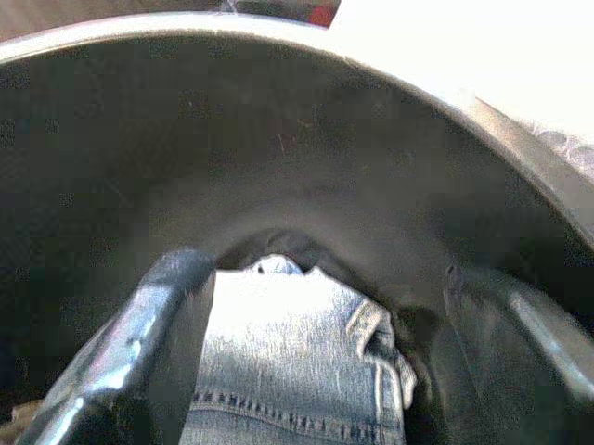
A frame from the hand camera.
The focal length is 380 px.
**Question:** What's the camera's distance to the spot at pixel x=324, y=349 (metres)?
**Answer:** 0.229 metres.

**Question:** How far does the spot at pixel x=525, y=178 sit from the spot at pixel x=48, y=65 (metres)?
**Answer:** 0.161 metres.

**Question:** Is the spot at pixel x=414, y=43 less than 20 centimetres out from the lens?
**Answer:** Yes.

